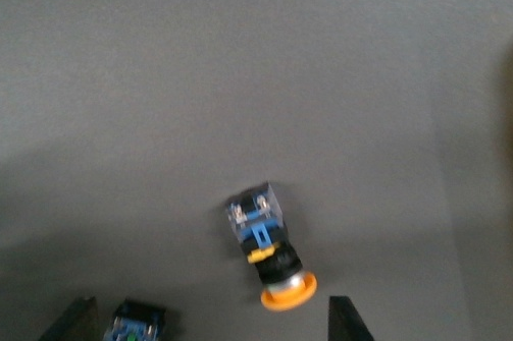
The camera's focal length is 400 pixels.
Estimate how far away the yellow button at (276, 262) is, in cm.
25.4
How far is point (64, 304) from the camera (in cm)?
30.1
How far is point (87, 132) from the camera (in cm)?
27.9
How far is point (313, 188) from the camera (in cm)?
27.3
